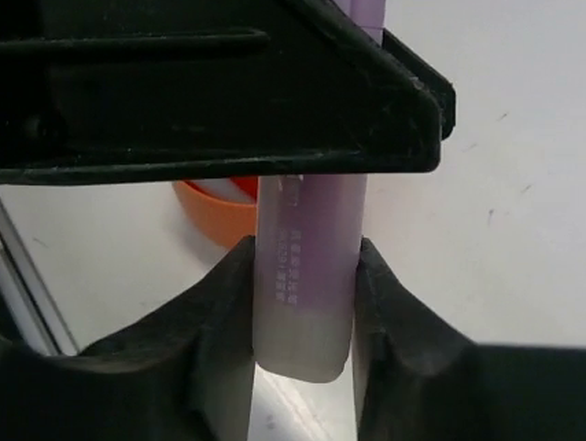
Answer this for the image: the surface at (144, 204) closer to the camera than the surface at (330, 128)?
[a] Yes
[b] No
Answer: [b] No
Quick one: the surface at (231, 282) nearer the lens than the surface at (192, 252)?
[a] Yes
[b] No
Answer: [a] Yes
Distance of the surface at (585, 261) from camera < 60 centimetres?
[a] Yes
[b] No
Answer: [a] Yes
Let me know the depth of the surface at (239, 285).
[a] 10.9 centimetres
[b] 22.1 centimetres
[c] 44.5 centimetres
Answer: [a] 10.9 centimetres
